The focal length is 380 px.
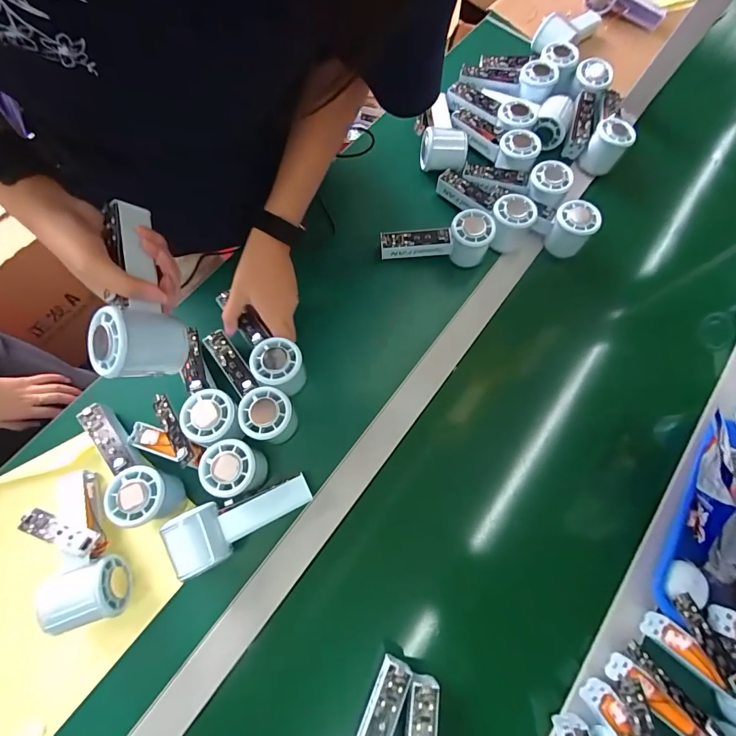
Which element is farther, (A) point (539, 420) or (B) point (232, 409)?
(A) point (539, 420)

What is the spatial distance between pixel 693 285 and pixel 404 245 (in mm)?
793

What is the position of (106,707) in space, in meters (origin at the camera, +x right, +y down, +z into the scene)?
(-0.254, 0.330, 0.372)

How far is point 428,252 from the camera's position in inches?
20.91

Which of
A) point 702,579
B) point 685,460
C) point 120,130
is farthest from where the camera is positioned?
point 685,460

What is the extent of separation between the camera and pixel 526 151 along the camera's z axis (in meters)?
0.549

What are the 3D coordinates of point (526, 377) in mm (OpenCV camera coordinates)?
(443, 27, 1067)

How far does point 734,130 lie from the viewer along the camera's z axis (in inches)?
65.68

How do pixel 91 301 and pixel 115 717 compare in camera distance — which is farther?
pixel 91 301

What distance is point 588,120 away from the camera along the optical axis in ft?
1.962

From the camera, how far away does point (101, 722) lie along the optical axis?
368mm

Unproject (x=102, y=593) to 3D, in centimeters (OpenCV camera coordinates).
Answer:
(-24.9, 21.2, 35.9)

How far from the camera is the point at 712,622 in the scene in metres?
0.420

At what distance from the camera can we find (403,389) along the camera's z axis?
0.495m

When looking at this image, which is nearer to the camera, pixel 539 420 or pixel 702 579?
pixel 702 579

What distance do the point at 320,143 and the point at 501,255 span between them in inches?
11.79

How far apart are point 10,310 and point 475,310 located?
1.073 metres

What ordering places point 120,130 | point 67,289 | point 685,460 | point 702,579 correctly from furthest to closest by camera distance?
point 67,289 → point 685,460 → point 702,579 → point 120,130

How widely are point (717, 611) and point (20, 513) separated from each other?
0.763 m

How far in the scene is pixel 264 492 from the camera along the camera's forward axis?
0.420m

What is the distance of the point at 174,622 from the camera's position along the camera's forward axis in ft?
1.314

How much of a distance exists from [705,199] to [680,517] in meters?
1.817

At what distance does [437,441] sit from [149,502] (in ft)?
2.822
